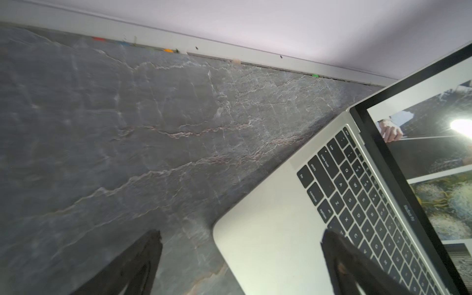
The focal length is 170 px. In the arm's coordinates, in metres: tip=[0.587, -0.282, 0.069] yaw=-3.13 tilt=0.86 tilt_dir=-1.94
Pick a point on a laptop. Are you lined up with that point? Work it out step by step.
Laptop: pixel (341, 186)
Spot straight below the gripper: (218, 229)
Error right in the picture ~ 0.142 m
Error up in the picture ~ 0.034 m
Picture right, in the arm's axes = (cos(yaw), sin(yaw)) = (cos(-3.13), sin(-3.13)) = (-1.000, -0.012)
Picture up, in the arm's axes = (-sin(yaw), cos(yaw)) = (0.012, -1.000)
Move = error right * picture right + error up * picture up = 0.142 * (-1.000, -0.012) + 0.034 * (0.012, -1.000) = (-0.142, -0.036) m
New position = tip + move = (0.587, -0.282) + (-0.142, -0.036) = (0.445, -0.318) m
Length of the move = sqrt((-0.142)**2 + (-0.036)**2) = 0.146 m
Lined up (within 0.02 m)? 0.146 >= 0.02, so no
